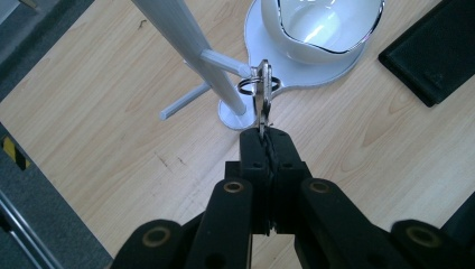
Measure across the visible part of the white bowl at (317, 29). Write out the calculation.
Physical size ≈ 11.3 cm
Edges: (268, 31), (372, 31)
Size in pixels = 372 − 268 = 104 px
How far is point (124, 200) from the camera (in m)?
0.352
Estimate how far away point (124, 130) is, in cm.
36.5
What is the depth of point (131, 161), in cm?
35.7
